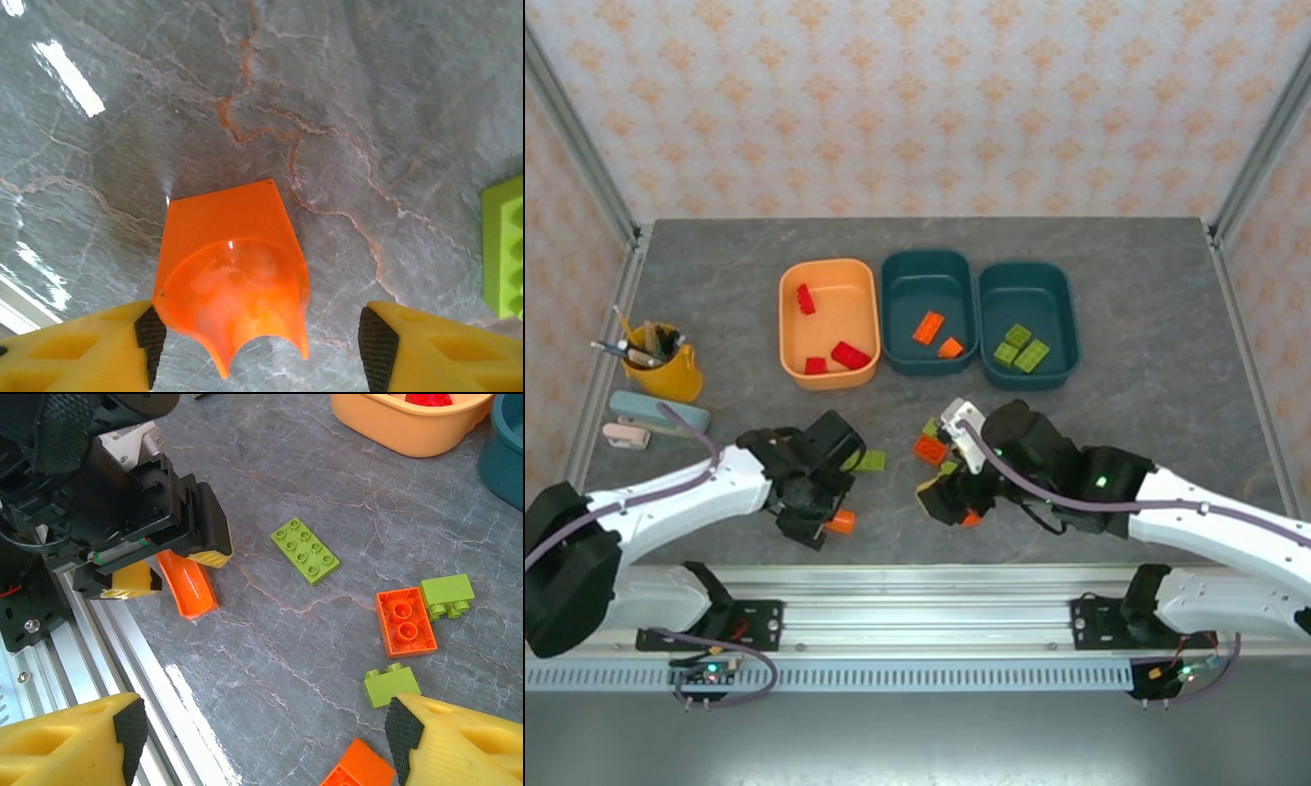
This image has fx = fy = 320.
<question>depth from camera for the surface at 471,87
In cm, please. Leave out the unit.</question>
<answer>9.0</answer>
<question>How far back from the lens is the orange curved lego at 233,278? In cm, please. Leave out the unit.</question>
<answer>8.2</answer>
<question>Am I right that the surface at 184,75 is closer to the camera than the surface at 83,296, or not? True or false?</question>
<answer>true</answer>
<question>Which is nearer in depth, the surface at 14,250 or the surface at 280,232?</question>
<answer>surface at 280,232</answer>
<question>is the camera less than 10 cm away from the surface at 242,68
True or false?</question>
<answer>true</answer>
